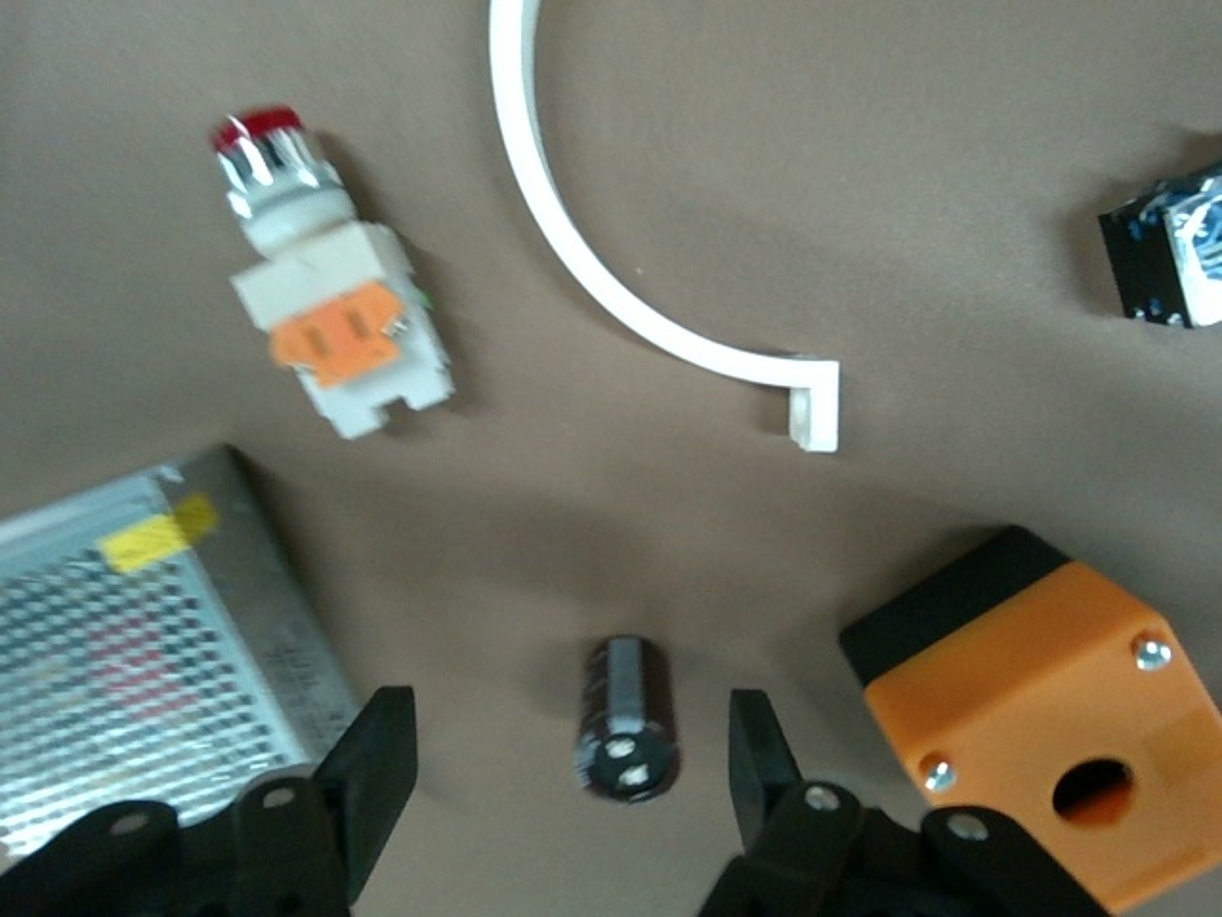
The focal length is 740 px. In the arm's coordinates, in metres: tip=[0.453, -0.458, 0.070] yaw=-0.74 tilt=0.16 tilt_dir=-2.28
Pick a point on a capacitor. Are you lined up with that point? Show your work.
Capacitor: at (631, 717)
Where the gripper would land: (583, 600)
Gap right in the image ~ 0.014 m
Gap up in the image ~ -0.014 m
Image right, in the arm's axes = (cos(yaw), sin(yaw)) = (cos(-0.74), sin(-0.74)) = (0.738, -0.674)
Image up, in the arm's axes = (-sin(yaw), cos(yaw)) = (0.674, 0.738)
Move = gap right * image right + gap up * image up = 0.014 * (0.738, -0.674) + (-0.014) * (0.674, 0.738) = (0.001, -0.020) m
Target = tip + move = (0.453, -0.458) + (0.001, -0.020) = (0.454, -0.478) m
Length of the move = sqrt(0.001**2 + (-0.020)**2) = 0.02002 m
Lined up (within 0.02 m)? 0.02002 >= 0.02, so no
